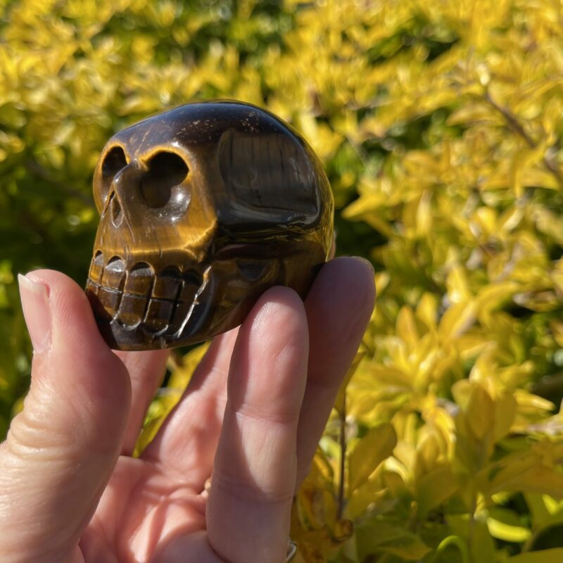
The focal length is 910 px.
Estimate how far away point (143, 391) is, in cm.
32.2
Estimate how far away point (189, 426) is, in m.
0.319
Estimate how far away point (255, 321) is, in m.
0.236
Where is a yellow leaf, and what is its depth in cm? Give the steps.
Position in the image: (369, 454)
Edge pixels: (348, 494), (390, 425)
Span in the image = √((390 − 348)² + (494 − 425)²) = 81 px
Real span ≈ 2.5 cm
Depth = focal length × real span ÷ span in the image = 910 × 2.5 ÷ 81 = 28.1 cm
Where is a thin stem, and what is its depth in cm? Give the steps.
Position in the image: (343, 455)
Edge pixels: (340, 519), (344, 392)
Span in the image = √((344 − 340)² + (519 − 392)²) = 127 px
Real span ≈ 3.8 cm
Depth = focal length × real span ÷ span in the image = 910 × 3.8 ÷ 127 = 27.2 cm
